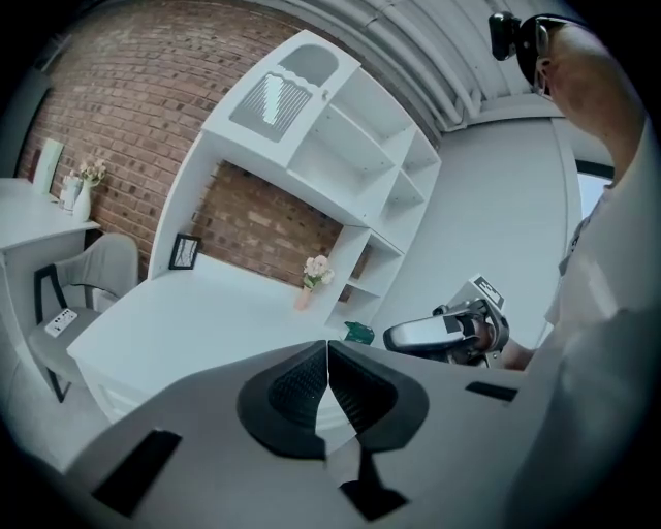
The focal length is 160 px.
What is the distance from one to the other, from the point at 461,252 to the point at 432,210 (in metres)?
0.429

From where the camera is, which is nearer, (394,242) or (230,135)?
(230,135)

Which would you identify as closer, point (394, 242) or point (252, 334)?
point (252, 334)

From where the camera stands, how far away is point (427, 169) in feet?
2.576

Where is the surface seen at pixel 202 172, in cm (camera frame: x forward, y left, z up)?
(43.6, 46.3, 34.4)

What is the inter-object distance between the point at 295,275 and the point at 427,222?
1033 millimetres

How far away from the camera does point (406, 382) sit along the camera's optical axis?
0.053 m

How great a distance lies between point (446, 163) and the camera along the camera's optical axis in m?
1.017

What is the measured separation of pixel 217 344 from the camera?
1.077ft

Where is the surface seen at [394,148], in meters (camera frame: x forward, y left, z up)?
(0.664, -0.344, 0.603)

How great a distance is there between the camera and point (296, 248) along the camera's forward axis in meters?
0.843

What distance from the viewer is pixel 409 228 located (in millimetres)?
787

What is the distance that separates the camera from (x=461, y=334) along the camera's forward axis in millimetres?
126

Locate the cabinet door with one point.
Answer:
(271, 98)

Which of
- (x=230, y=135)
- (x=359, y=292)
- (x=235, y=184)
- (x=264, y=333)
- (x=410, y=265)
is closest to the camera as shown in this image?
(x=230, y=135)

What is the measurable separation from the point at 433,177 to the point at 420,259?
21.85 inches

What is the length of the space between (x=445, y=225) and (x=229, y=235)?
1333 mm

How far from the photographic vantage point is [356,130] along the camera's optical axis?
1.639ft
